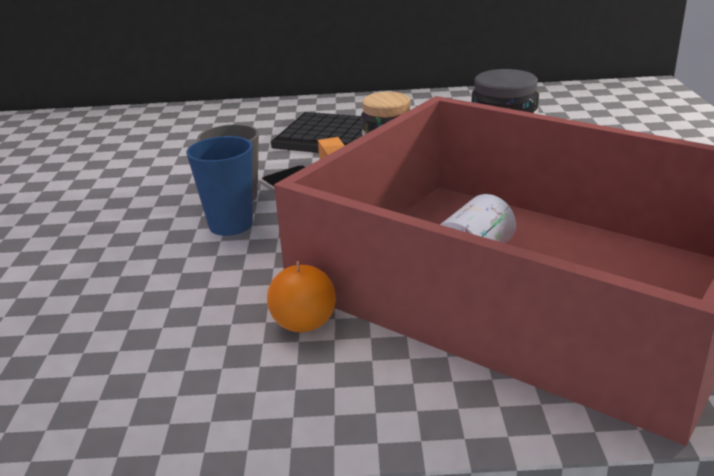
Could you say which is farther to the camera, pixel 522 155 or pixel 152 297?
pixel 522 155

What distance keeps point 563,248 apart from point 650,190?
11.0 cm

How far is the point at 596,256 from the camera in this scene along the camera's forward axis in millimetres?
788

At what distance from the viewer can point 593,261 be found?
0.78 meters

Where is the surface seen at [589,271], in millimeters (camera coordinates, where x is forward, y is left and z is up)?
(546, -173, -25)

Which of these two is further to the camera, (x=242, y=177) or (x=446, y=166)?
(x=446, y=166)

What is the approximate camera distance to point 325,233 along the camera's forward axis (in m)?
0.69

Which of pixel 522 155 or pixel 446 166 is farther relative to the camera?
pixel 446 166

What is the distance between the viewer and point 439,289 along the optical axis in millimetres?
635

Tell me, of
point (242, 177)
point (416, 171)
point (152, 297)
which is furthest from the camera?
point (416, 171)

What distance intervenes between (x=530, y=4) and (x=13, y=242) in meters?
0.91

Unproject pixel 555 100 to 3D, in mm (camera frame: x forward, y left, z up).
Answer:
(1231, -333, 230)

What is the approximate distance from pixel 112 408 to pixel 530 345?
35.2 cm

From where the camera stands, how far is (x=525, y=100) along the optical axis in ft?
2.92

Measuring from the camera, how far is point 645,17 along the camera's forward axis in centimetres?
128.2

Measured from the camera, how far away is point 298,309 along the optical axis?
0.66 m

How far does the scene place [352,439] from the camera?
0.57m

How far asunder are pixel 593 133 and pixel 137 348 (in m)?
0.52

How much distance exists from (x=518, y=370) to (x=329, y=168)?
0.28 metres

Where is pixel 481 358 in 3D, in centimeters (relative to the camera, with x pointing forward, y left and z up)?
(64.0, -10.8, -10.5)

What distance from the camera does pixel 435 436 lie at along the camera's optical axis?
57.2 cm

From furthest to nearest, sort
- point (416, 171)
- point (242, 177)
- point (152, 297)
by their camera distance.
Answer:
point (416, 171) → point (242, 177) → point (152, 297)

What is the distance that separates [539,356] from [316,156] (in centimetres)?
55.8
